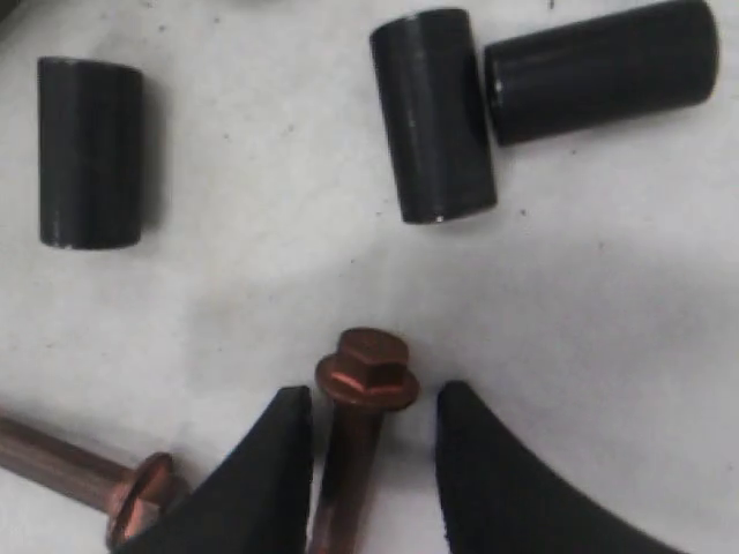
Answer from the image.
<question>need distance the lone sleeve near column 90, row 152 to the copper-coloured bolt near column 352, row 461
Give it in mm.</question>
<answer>73</answer>
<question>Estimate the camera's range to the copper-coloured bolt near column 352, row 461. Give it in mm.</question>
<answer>110</answer>
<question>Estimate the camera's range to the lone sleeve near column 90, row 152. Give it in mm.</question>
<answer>96</answer>
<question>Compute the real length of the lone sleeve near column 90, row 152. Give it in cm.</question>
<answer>3.1</answer>
